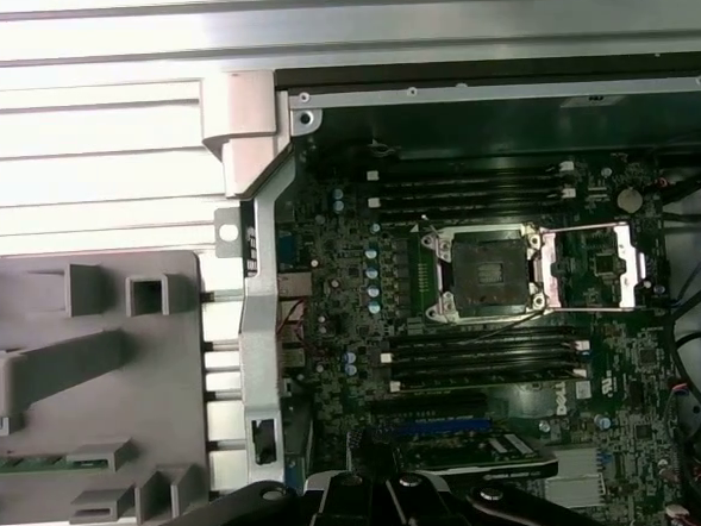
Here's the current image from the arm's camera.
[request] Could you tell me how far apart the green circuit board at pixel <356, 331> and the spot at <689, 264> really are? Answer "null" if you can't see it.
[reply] 281 mm.
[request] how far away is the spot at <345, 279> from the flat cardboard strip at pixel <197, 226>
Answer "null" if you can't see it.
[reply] null
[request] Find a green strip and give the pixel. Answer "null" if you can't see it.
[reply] <23, 461>
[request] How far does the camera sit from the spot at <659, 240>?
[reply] 374 mm.
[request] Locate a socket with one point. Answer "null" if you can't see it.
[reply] <487, 276>
